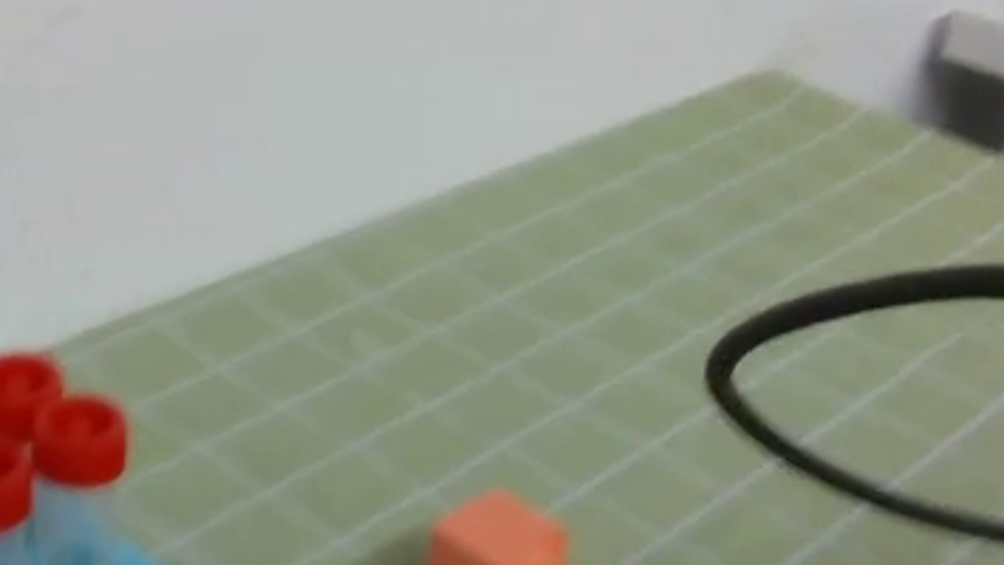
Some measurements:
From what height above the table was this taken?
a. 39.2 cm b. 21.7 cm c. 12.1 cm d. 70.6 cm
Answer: a. 39.2 cm
